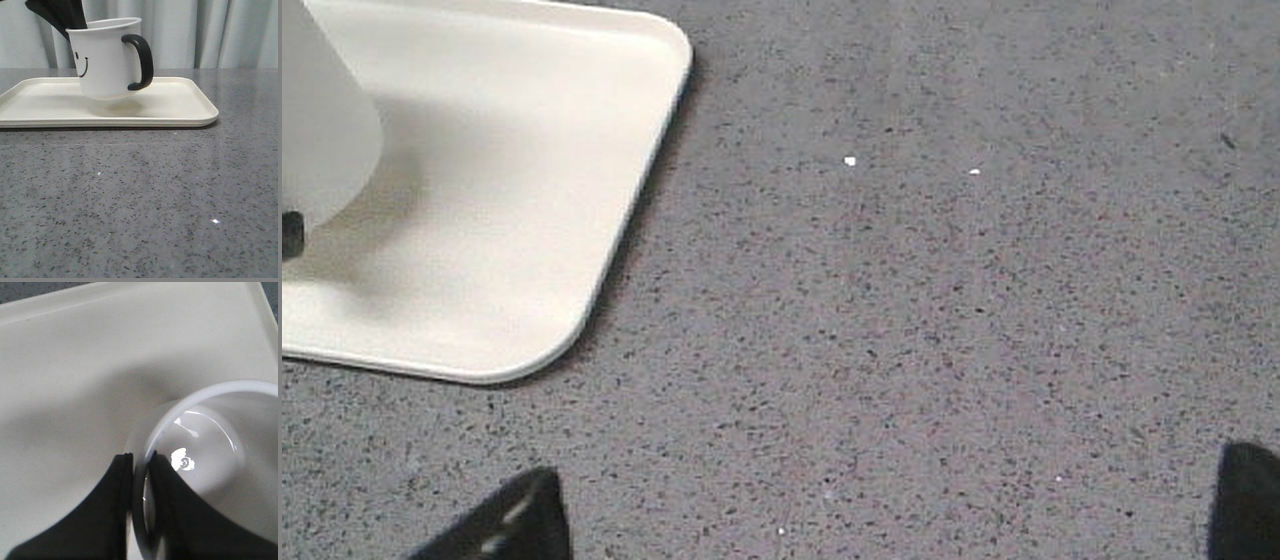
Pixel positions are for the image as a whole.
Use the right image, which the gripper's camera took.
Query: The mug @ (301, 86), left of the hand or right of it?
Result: Left
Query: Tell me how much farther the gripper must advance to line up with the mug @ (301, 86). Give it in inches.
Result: Around 9.8 inches
